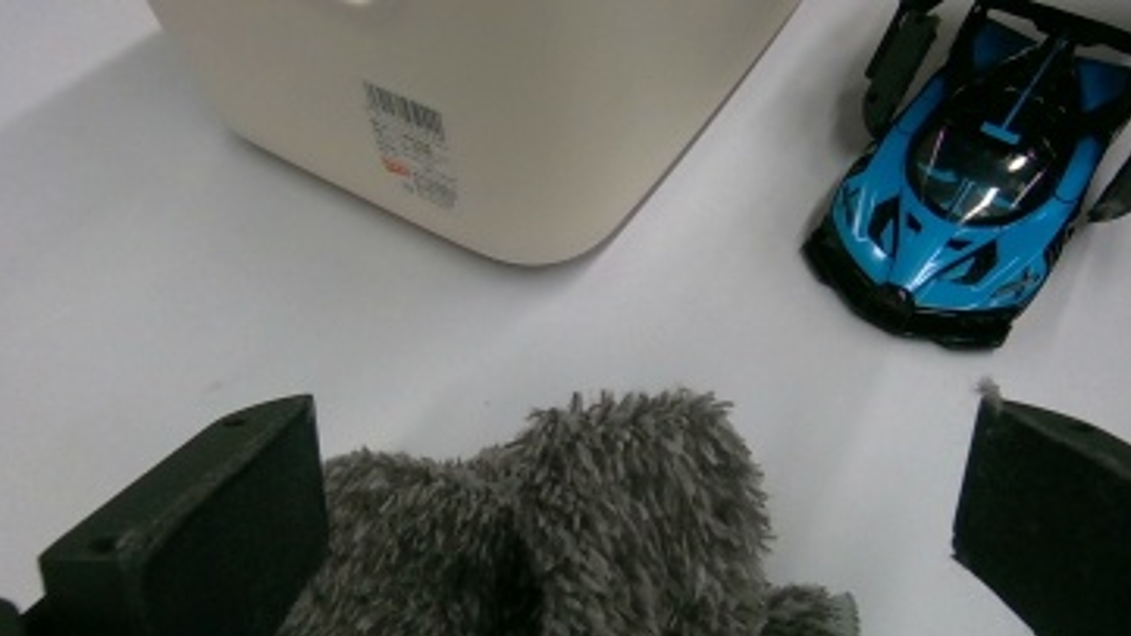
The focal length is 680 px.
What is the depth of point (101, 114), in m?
0.268
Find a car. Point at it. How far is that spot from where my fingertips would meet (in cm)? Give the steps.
Where the fingertips would meet: at (638, 421), depth ~ 11.4 cm
Car: at (941, 233), depth ~ 20.6 cm
Forward = object depth - fingertip depth = 20.6 - 11.4 = 9.2 cm
Right of the fingertips ~ 10.1 cm
Down from the fingertips ~ -5.1 cm
Total distance = sqrt(forward**2 + right**2 + down**2) = sqrt(9.2**2 + 10.1**2 + (-5.1)**2) = 14.6 cm
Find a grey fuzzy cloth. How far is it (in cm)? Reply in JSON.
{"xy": [518, 609], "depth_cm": 12.3}
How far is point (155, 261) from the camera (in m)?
0.228
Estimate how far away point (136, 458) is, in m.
0.190
